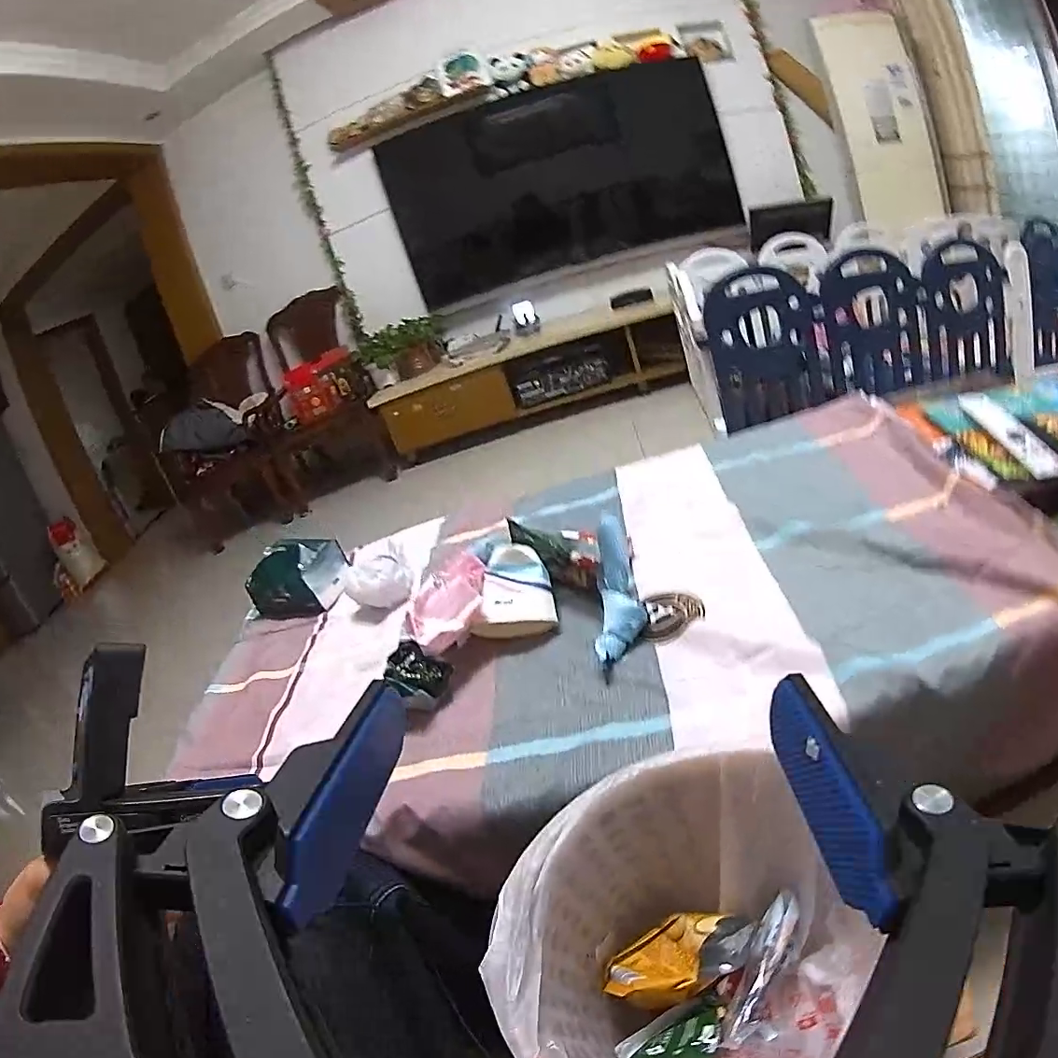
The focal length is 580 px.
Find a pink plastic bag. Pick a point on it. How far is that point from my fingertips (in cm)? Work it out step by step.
Where the fingertips would meet: at (597, 693), depth ≈ 12.9 cm
Pink plastic bag: at (446, 605), depth ≈ 54.0 cm
Forward = object depth - fingertip depth = 54.0 - 12.9 = 41.1 cm
Right of the fingertips ≈ -14.2 cm
Down from the fingertips ≈ 3.1 cm
Straight-line distance = √(forward² + right² + down²) = √(41.1² + (-14.2)² + 3.1²) = 43.6 cm
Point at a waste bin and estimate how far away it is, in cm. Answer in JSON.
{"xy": [674, 833], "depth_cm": 38.7}
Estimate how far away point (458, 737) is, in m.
0.47
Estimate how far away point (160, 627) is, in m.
2.16
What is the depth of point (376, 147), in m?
2.24
